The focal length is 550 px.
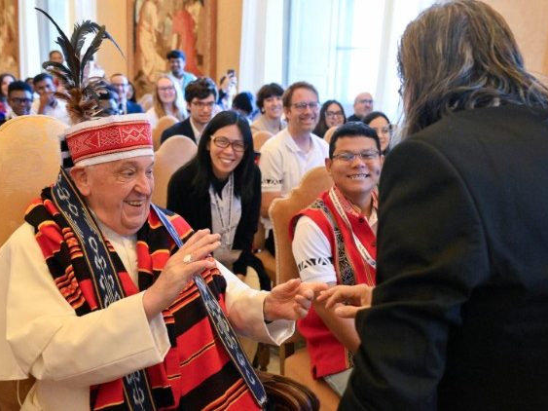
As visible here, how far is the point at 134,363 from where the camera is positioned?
1.40 metres

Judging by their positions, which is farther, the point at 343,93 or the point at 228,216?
the point at 343,93

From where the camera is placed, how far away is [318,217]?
7.09 ft

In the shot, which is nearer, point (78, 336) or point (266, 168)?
point (78, 336)

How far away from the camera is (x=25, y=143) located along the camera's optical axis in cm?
185

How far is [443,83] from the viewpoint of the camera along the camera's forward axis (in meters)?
1.06

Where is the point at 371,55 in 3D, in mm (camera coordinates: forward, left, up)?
(6973, -1230, 1905)

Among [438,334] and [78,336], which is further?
[78,336]

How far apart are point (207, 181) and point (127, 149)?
141cm

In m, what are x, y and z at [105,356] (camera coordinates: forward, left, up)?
(1.38, 0.43, -0.39)

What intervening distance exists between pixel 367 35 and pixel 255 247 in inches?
169

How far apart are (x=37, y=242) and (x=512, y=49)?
130cm

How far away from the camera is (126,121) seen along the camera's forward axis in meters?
1.68

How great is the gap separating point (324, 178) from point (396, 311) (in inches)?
71.7

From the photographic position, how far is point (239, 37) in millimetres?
8275

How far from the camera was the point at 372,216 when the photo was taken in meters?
2.41

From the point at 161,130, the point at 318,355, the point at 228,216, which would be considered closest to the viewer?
the point at 318,355

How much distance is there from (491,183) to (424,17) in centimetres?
39

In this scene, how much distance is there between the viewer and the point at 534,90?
1094 mm

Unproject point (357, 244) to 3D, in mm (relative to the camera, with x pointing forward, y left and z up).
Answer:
(2169, -329, -155)

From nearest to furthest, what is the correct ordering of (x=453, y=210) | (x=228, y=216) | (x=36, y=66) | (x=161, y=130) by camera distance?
(x=453, y=210) → (x=228, y=216) → (x=161, y=130) → (x=36, y=66)

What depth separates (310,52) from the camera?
7.66 metres

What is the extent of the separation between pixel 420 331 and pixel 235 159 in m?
2.26
